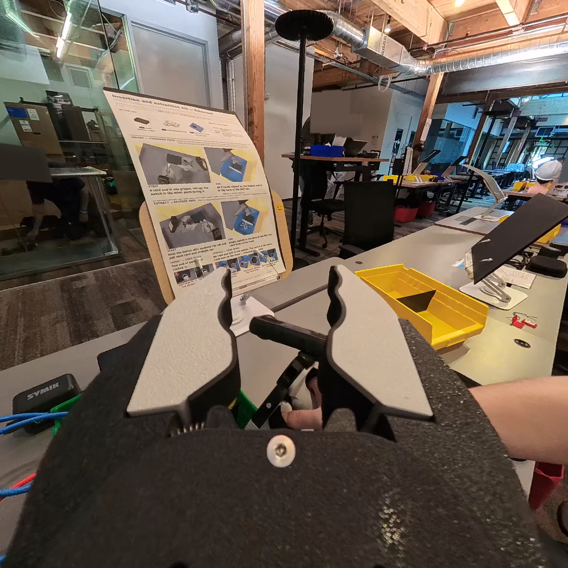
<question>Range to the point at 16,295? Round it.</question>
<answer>2.0 metres</answer>
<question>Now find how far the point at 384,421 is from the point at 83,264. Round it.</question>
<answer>3.3 metres</answer>
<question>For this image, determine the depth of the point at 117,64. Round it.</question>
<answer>3.0 metres</answer>
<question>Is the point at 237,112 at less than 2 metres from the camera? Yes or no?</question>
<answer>No</answer>
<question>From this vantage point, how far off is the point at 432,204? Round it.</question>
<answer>4.9 metres</answer>
